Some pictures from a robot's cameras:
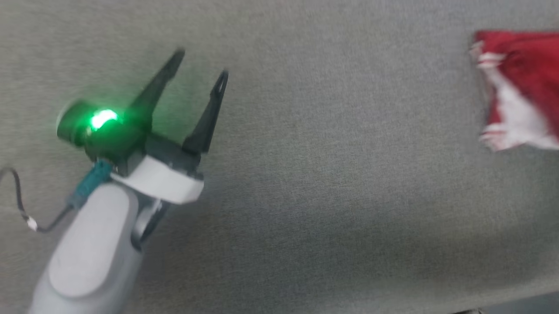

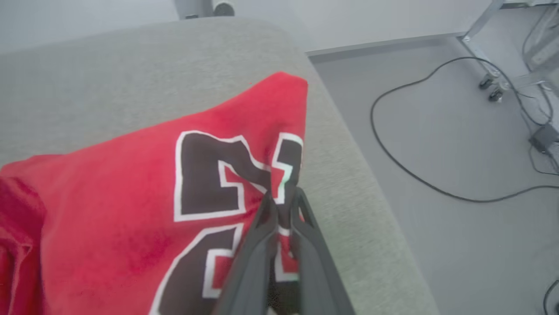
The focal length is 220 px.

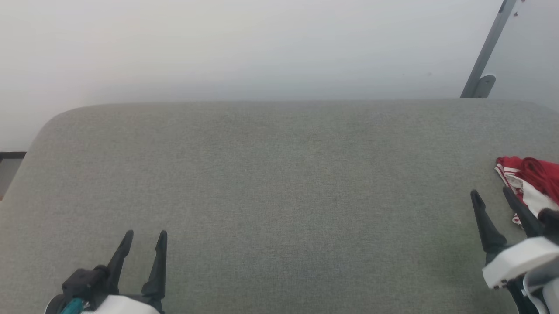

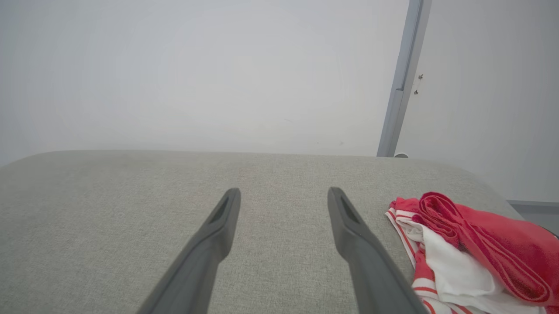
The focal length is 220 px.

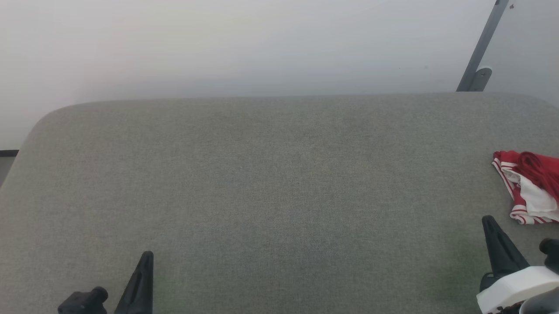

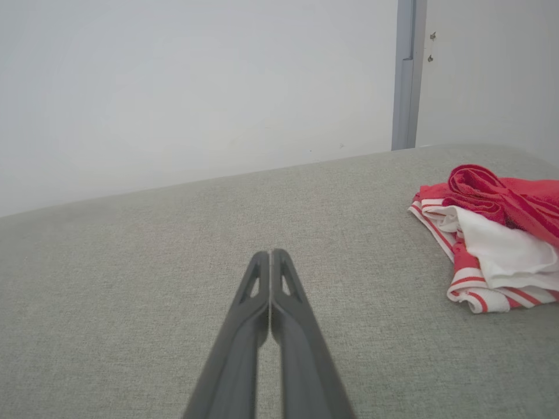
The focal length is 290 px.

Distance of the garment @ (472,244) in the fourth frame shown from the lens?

18.9 cm.

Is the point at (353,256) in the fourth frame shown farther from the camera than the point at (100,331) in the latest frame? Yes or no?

No.

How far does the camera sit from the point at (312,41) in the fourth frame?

51.3 cm.

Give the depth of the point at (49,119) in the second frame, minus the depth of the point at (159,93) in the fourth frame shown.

-40.8 cm.

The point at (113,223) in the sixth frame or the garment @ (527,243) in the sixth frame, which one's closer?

The garment @ (527,243) in the sixth frame.

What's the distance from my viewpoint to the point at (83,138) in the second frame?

20.6 cm.

